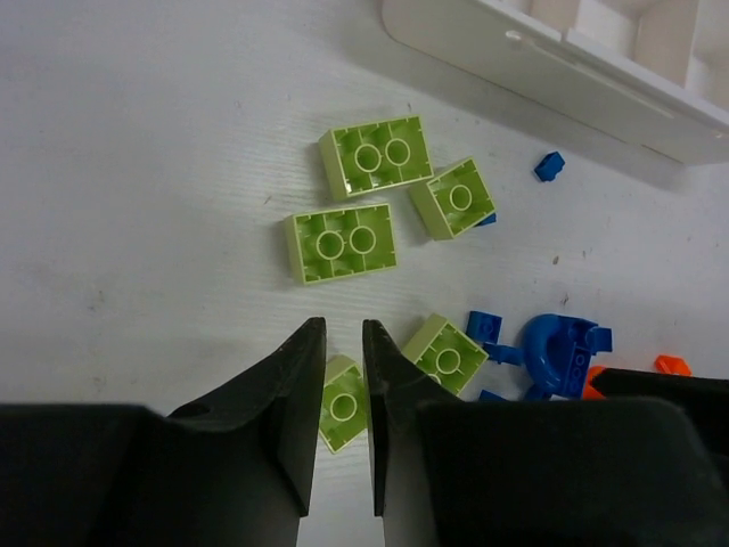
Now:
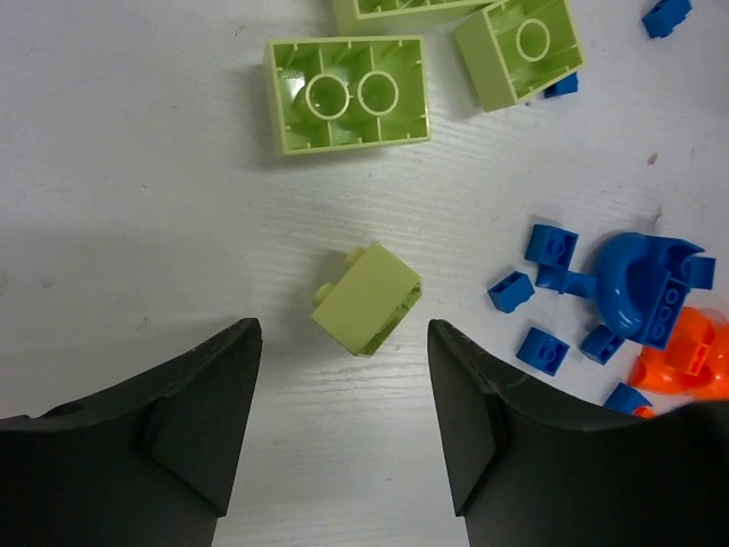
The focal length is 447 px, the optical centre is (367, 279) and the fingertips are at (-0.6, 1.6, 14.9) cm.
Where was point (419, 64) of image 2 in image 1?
[388, 220]
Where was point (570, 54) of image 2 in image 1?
[485, 203]
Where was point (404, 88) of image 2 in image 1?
[379, 235]
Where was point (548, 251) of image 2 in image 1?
[481, 330]
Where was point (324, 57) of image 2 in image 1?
[326, 220]
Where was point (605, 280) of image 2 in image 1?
[531, 351]
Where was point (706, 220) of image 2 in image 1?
[602, 301]
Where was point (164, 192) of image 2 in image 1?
[218, 310]
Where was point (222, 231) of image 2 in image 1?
[257, 335]
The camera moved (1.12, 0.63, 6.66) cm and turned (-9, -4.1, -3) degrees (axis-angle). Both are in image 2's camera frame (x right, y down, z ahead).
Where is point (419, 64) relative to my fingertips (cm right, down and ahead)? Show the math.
Same point in image 1: (388, 220)
Lens distortion: small
Without the rotation = (388, 220) rotated by (9, 4.1, 3) degrees = (427, 148)
Disparity in y = 148 - 64 = 84 px
Pixels from centre = 148 - 279 = -131 px
Depth = (focal length * move down - pixels from centre * move ahead) / disparity = (447 * 0.63 - (-131) * 6.66) / 84 = (281.61 - (-872.46)) / 84 = 1154.07 / 84 = 13.7 cm
Right of the camera = (x - centre x) * depth / focal length = (419 - 367) * 13.7 / 447 = 1.6 cm
Down from the camera = (y - centre y) * depth / focal length = (64 - 279) * 13.7 / 447 = -6.6 cm
Offset = (right, down, depth) - fingertips = (1.6, -6.6, 13.7) - (-0.6, 1.6, 14.9) = (2.2, -8.2, -1.2) cm
Is that point where the fingertips would close? no
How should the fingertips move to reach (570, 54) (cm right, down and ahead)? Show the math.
Same point in image 1: (485, 203)
Lens distortion: small
Without the rotation = (485, 203) rotated by (9, 4.1, 3) degrees = (531, 133)
Disparity in y = 133 - 54 = 79 px
Pixels from centre = 133 - 279 = -146 px
Depth = (focal length * move down - pixels from centre * move ahead) / disparity = (447 * 0.63 - (-146) * 6.66) / 79 = (281.61 - (-972.36)) / 79 = 1253.97 / 79 = 15.9 cm
Right of the camera: about 7.3 cm
Down from the camera: about -8.2 cm
Offset = (right, down, depth) - fingertips = (7.3, -8.2, 15.9) - (-0.6, 1.6, 14.9) = (7.9, -9.8, 1.0) cm
Is that point where the fingertips would close? no
